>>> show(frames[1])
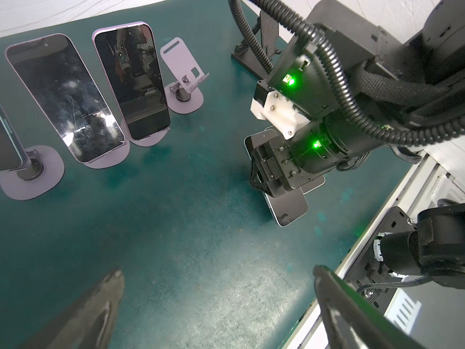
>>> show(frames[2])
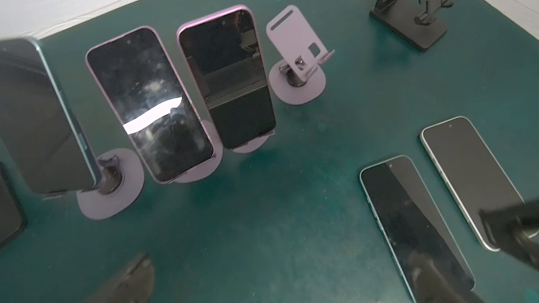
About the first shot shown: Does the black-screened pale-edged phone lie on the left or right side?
left
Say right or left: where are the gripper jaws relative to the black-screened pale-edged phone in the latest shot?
right
